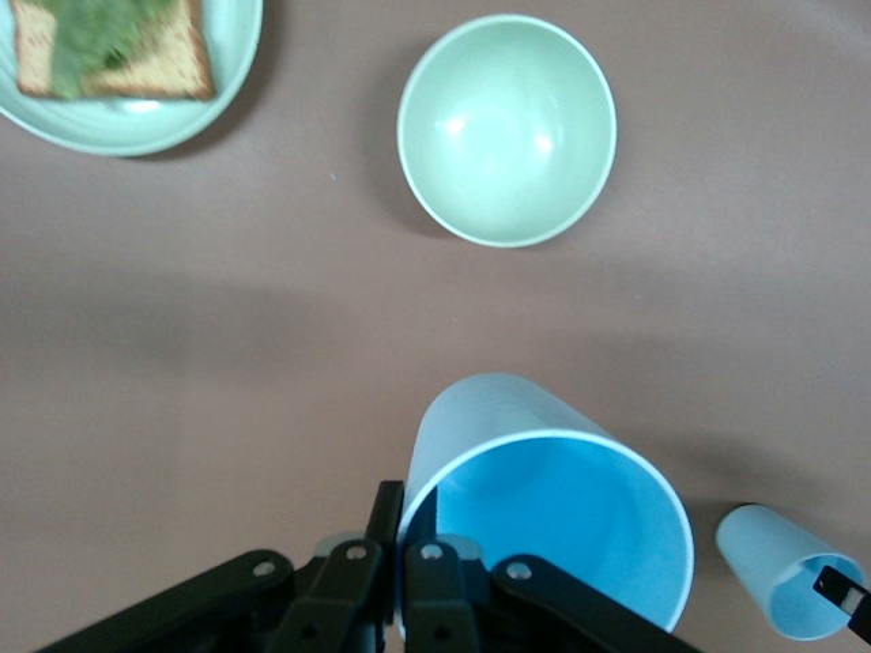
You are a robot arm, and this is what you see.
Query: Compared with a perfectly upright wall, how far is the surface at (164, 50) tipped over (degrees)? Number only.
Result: 88
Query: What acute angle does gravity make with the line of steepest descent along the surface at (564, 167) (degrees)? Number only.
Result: 41
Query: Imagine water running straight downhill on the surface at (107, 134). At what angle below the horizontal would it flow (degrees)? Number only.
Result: 32
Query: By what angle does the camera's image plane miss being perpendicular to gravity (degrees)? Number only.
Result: 14
